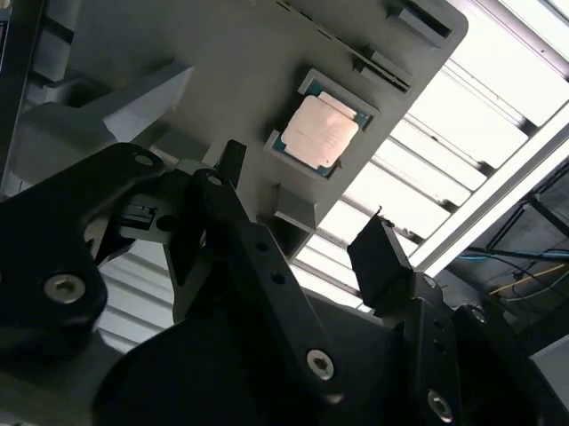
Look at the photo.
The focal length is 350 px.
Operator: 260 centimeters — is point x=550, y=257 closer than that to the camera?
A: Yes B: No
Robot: A: Yes
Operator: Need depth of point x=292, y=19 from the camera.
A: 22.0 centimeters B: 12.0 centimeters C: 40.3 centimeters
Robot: A: 22.0 centimeters
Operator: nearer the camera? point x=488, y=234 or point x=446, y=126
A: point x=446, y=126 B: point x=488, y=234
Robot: A: point x=446, y=126
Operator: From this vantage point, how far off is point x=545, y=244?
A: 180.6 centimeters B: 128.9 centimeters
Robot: B: 128.9 centimeters
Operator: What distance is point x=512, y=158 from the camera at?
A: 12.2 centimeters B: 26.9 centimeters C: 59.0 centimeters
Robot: B: 26.9 centimeters
